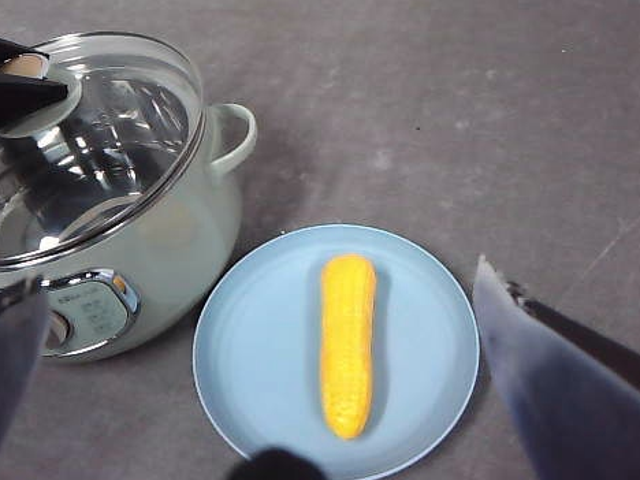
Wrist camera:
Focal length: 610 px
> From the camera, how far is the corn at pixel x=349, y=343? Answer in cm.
41.1 cm
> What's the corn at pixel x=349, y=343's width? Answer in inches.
1.4 in
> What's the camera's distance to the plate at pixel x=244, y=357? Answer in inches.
17.9 in
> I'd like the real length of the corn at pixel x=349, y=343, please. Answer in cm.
13.0 cm
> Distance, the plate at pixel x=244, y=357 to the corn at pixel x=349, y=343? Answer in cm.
8.7 cm
